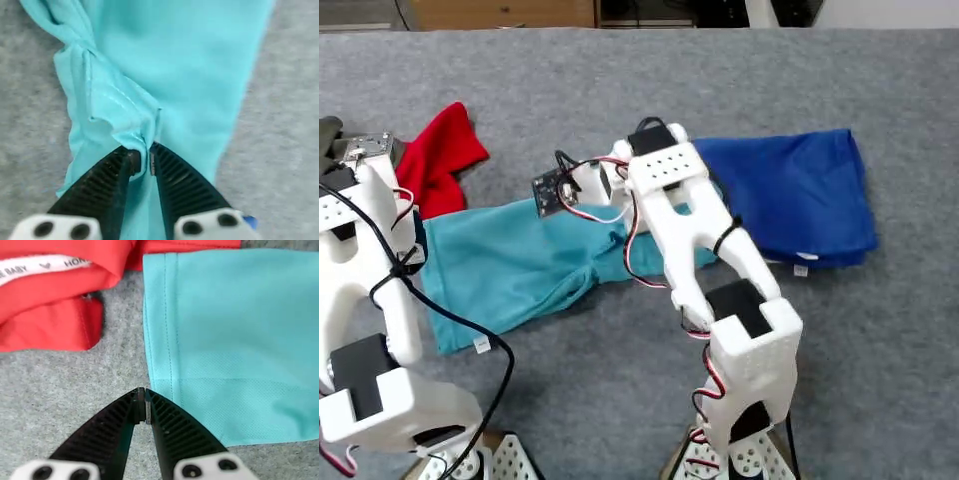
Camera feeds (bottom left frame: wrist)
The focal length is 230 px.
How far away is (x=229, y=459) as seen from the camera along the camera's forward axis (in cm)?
7.7

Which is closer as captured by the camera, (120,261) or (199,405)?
(120,261)

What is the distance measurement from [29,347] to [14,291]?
0.128 feet

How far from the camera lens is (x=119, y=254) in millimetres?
115

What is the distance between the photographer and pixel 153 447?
0.664 ft

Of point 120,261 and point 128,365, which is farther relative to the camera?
point 128,365

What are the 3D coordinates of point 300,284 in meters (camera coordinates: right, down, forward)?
(0.093, -0.046, 0.143)

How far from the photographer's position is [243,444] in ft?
0.618

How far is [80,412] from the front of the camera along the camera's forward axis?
7.40 inches

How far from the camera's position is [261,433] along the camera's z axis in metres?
0.184

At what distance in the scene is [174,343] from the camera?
0.160m

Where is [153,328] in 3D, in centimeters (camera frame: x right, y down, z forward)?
(0.0, -2.0, 15.4)

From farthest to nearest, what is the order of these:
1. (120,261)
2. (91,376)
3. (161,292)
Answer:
(91,376)
(161,292)
(120,261)

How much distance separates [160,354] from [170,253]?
0.066 meters

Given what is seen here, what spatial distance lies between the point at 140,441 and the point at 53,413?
0.254ft

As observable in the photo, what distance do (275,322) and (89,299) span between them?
12.3 centimetres

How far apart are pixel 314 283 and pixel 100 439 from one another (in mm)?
155

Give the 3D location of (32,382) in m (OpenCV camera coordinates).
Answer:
(-0.093, 0.019, 0.176)

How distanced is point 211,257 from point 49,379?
5.66 inches

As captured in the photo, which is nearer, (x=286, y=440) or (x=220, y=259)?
(x=220, y=259)

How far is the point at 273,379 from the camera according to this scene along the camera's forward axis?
0.558ft

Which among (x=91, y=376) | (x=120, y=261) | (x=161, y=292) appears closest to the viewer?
(x=120, y=261)

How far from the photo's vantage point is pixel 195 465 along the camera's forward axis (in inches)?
2.98
